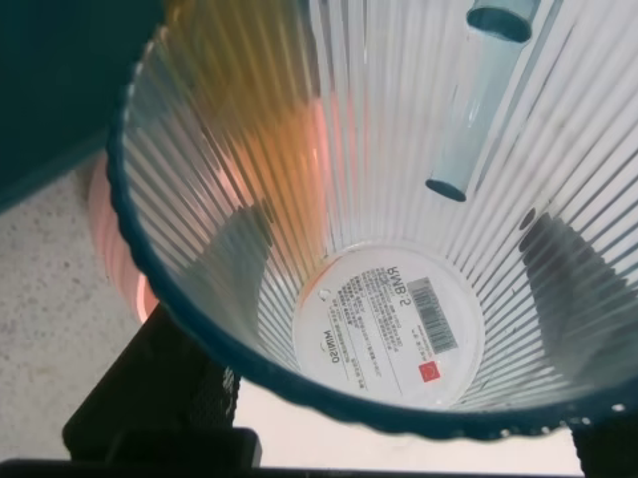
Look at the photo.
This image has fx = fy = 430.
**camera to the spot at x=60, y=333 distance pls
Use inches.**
Maybe 11.1 in.

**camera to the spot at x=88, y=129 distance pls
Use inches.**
Maybe 4.4 in.

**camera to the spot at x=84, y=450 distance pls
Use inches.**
Maybe 2.7 in.

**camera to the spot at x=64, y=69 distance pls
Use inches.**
Maybe 4.5 in.

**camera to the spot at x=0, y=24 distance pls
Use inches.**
Maybe 4.4 in.

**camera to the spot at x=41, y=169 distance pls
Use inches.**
Maybe 4.1 in.

